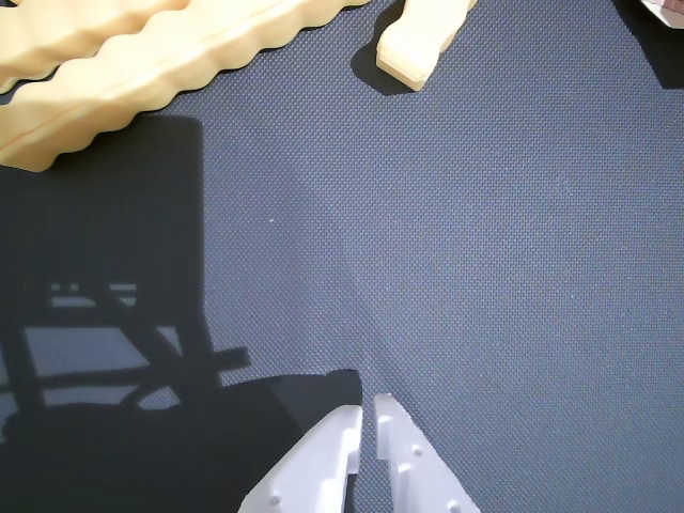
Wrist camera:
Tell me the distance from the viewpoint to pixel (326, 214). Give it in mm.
Approx. 126mm.
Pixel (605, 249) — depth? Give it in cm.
Approx. 12.6cm.
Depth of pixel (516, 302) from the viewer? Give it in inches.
Approx. 5.0in.
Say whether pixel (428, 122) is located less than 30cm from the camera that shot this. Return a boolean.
True
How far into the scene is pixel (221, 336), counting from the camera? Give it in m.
Approx. 0.126m.
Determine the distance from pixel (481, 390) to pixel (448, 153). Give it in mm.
Approx. 53mm.
